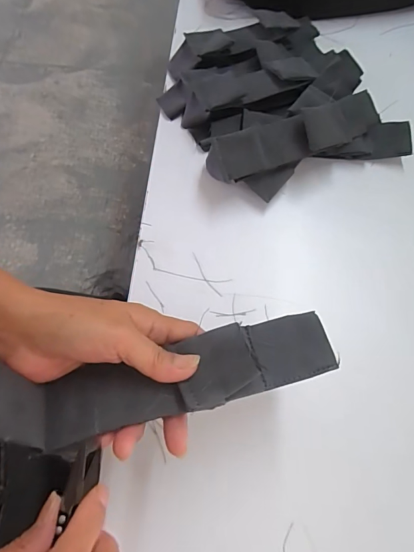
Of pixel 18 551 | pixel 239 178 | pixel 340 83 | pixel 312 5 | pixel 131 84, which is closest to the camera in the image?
pixel 18 551

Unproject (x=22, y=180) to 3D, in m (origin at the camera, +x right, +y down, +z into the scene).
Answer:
(-0.665, -0.353, 1.393)

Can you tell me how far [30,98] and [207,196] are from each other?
155.9cm

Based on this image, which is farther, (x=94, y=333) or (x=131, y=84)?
(x=131, y=84)

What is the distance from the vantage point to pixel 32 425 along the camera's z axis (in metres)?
0.222

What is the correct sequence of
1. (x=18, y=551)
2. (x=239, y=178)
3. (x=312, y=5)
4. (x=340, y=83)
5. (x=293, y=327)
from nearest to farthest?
(x=18, y=551)
(x=293, y=327)
(x=239, y=178)
(x=340, y=83)
(x=312, y=5)

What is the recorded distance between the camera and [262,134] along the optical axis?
39.3cm

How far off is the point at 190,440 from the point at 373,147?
36.2cm

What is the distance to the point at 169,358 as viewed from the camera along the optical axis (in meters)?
0.243

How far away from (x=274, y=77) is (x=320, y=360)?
1.106ft

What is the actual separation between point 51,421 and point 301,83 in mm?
418

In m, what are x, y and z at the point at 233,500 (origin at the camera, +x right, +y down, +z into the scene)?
(0.022, 0.176, 0.326)

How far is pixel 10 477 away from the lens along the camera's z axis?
0.310 meters

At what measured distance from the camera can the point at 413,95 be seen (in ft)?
1.574

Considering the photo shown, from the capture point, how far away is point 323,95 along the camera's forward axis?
416mm

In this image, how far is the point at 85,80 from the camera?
1639mm

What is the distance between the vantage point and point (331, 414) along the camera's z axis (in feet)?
1.173

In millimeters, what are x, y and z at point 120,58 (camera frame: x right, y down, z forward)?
(-382, -972, 1645)

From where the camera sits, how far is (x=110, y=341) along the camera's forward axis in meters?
0.227

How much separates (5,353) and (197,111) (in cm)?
32.4

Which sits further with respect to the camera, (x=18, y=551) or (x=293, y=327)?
(x=293, y=327)

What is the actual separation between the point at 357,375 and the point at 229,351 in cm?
18.1

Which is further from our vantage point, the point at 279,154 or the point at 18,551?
the point at 279,154
